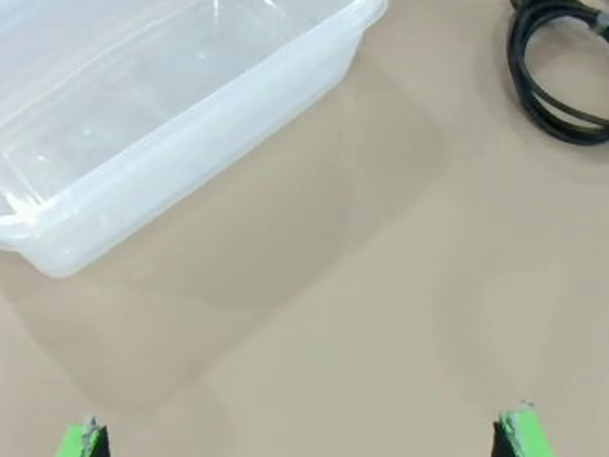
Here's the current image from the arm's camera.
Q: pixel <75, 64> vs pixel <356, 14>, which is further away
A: pixel <75, 64>
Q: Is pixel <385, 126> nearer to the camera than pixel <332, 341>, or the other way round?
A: pixel <332, 341>
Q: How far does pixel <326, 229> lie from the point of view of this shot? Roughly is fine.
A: about 49 cm
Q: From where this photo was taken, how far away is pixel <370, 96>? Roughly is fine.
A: about 55 cm
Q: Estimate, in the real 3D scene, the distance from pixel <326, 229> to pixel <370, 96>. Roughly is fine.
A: about 13 cm
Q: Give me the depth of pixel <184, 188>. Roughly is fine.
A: about 48 cm
